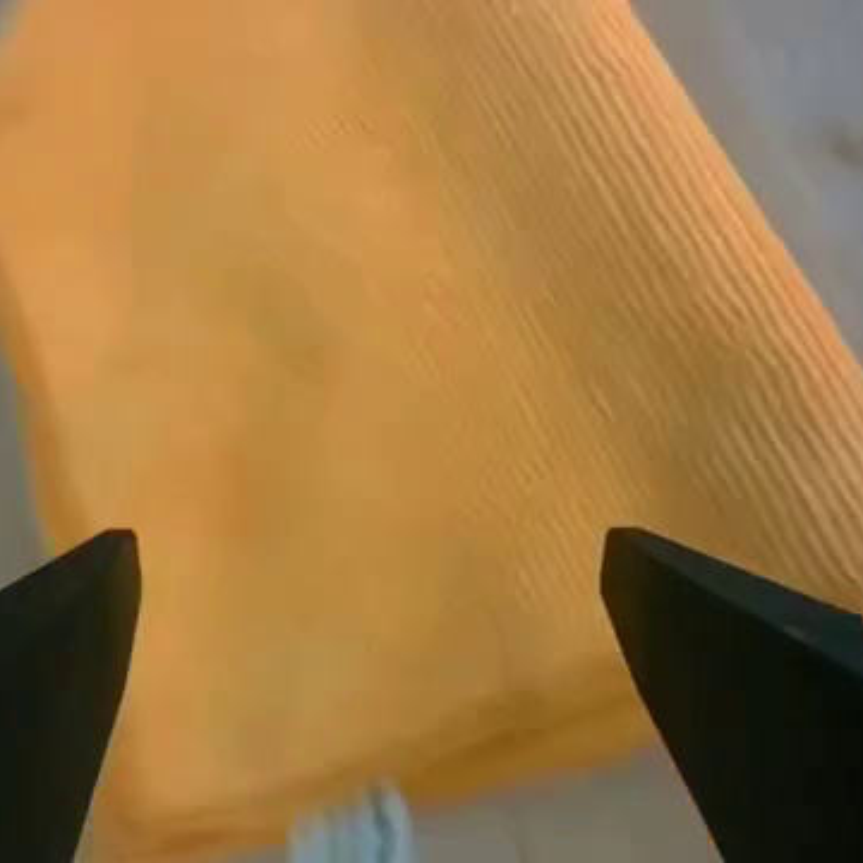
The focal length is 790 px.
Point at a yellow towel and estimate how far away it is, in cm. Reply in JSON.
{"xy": [415, 327], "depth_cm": 14.8}
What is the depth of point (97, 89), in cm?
18.2
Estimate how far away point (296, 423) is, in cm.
15.5
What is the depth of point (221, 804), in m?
0.14
